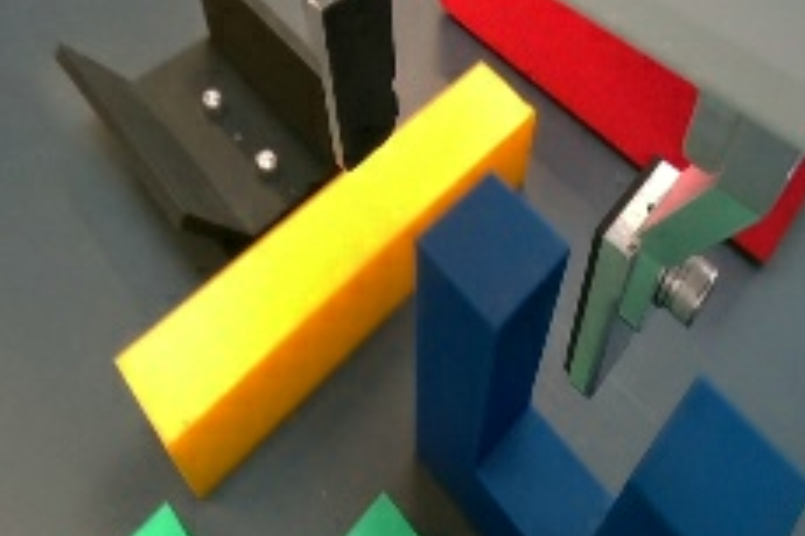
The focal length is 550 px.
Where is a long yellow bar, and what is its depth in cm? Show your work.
Location: (222, 369)
Edges: (157, 430), (510, 90)
Apparent size = √((510 - 157)² + (430 - 90)²) = 490 px
True size ≈ 19.4 cm
Depth = focal length × true size / apparent size = 550 × 19.4 / 490 = 21.8 cm
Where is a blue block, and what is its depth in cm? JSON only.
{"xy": [694, 534], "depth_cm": 11.5}
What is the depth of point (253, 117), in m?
0.299
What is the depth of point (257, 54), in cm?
28.6
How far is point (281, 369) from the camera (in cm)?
21.3
